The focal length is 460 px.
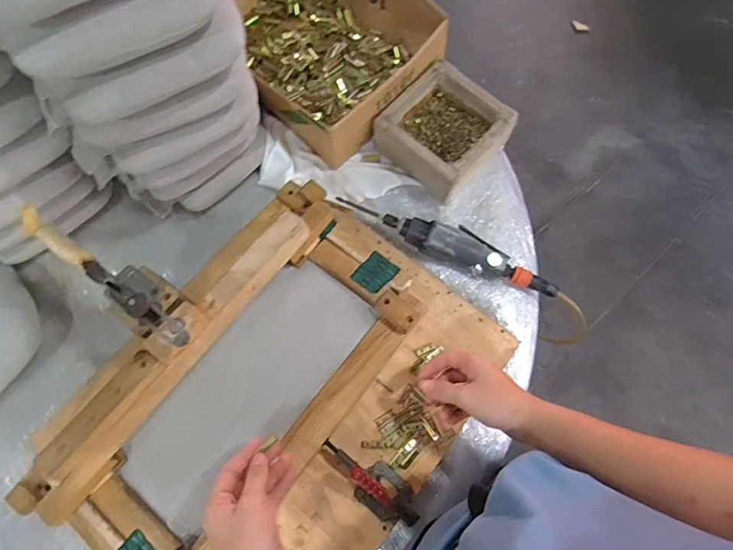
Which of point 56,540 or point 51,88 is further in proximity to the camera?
point 56,540

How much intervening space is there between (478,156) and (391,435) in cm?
43.4

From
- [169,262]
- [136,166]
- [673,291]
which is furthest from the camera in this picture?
[673,291]

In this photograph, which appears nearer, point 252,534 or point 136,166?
point 252,534

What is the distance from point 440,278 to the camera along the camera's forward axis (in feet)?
2.37

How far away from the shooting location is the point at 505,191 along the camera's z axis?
0.78 metres

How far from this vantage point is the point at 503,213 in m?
0.76

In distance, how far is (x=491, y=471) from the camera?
25.27 inches

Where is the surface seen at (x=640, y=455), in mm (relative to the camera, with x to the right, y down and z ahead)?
(259, 170, 422)

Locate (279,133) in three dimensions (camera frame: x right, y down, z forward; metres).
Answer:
(-0.143, -0.235, 0.777)

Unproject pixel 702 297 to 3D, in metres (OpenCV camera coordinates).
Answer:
(1.135, 0.074, 1.499)

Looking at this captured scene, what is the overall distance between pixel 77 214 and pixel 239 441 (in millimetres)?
419

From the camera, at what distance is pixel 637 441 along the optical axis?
431 mm

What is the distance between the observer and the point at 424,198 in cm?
76.3

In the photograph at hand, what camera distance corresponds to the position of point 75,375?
0.69 m

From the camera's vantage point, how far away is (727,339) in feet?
4.78

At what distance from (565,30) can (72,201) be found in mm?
2101

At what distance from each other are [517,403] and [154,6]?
528 mm

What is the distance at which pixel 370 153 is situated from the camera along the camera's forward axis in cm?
80.0

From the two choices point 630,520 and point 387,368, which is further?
point 387,368

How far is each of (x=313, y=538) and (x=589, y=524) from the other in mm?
371

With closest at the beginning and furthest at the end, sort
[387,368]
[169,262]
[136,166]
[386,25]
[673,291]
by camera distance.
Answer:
1. [136,166]
2. [387,368]
3. [169,262]
4. [386,25]
5. [673,291]

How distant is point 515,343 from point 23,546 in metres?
0.72
